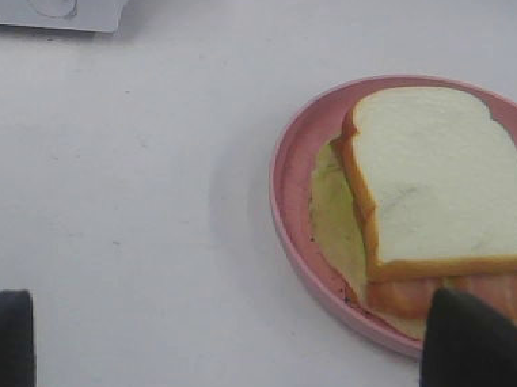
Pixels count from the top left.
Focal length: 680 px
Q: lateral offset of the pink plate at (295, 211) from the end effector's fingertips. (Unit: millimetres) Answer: The left/right gap between the gripper fingers and the pink plate at (295, 211) measures 46 mm right.
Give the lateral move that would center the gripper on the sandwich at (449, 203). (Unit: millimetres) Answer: The arm's lateral step to align the jaws with the sandwich at (449, 203) is 127 mm right.
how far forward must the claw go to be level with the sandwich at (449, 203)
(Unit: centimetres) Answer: Along the gripper's pointing direction, the sandwich at (449, 203) lies ahead of the fingertips by 24.3 cm.
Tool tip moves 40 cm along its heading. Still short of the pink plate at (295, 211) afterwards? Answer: no
